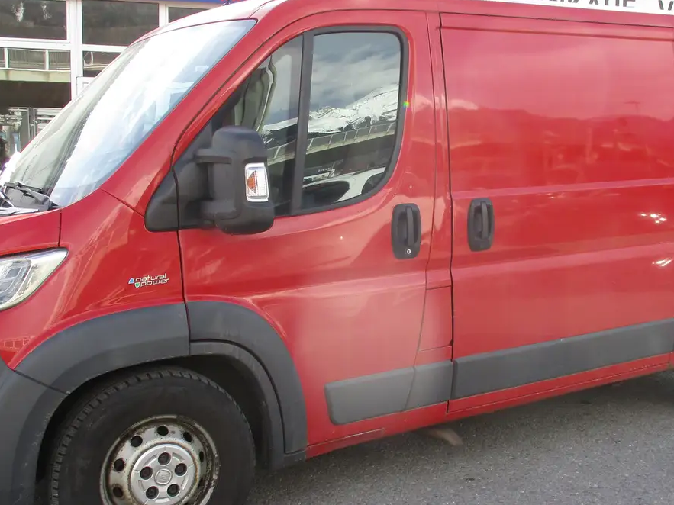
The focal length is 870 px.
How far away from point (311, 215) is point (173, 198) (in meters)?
0.54

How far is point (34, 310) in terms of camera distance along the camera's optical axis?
2.92 m

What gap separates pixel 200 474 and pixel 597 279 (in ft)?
6.88

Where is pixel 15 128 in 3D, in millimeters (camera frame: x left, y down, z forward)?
(5070, -1960, 14094)

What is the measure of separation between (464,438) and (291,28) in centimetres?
237

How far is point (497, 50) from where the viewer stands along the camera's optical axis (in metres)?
3.83

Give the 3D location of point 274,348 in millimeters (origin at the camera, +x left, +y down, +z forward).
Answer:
(236, 366, 3322)

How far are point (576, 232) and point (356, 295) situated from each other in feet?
4.00

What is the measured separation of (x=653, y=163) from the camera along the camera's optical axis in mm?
4284

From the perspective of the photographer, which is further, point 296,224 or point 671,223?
point 671,223

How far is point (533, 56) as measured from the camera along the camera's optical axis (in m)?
3.92

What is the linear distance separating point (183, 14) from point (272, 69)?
1163 cm

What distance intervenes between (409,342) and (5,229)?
5.33 ft

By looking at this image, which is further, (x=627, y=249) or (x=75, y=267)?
(x=627, y=249)

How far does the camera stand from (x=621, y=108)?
4.18m

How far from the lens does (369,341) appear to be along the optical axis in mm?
3549

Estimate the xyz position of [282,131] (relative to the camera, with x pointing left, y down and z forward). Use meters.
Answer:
(0.21, -0.46, 3.35)

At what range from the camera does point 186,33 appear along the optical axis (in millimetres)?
3741

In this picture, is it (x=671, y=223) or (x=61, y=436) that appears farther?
(x=671, y=223)

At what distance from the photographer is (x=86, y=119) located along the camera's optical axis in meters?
3.67

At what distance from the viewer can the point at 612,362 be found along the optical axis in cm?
434
